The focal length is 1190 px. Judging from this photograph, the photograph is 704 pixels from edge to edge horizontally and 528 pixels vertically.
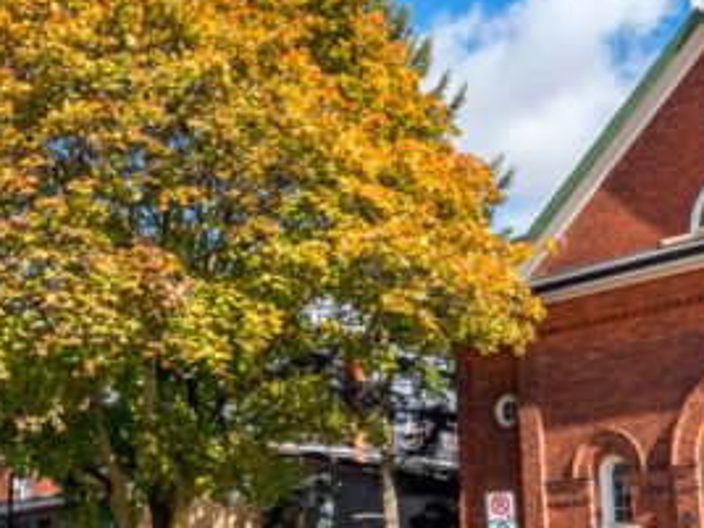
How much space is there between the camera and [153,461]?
17.5 metres

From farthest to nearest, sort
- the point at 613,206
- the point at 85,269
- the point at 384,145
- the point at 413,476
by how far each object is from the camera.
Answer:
the point at 413,476, the point at 613,206, the point at 384,145, the point at 85,269

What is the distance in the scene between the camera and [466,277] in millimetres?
16616

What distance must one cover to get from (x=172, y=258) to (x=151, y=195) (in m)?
1.63

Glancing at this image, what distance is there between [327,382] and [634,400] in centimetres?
523

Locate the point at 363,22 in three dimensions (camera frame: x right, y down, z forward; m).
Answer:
(0.24, -3.74, 19.19)

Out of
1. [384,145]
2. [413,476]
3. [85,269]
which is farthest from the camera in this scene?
[413,476]

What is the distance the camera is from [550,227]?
2140 cm

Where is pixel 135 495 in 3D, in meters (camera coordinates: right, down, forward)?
(-3.28, 3.57, 18.69)

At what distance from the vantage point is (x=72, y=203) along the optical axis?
1489 cm

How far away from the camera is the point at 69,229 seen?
14.6 m

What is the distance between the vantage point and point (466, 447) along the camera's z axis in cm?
2187

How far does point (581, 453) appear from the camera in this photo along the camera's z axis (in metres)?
19.6

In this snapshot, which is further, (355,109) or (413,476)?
(413,476)

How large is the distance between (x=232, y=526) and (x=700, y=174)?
12586 millimetres

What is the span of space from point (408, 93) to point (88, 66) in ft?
20.0

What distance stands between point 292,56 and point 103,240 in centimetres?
378

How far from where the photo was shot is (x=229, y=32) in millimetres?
15621

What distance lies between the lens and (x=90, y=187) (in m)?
14.9

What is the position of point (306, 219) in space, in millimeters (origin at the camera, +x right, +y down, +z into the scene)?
(-573, -572, 16192)

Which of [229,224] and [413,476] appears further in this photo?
[413,476]

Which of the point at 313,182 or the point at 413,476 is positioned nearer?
the point at 313,182

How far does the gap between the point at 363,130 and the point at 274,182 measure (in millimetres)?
2146
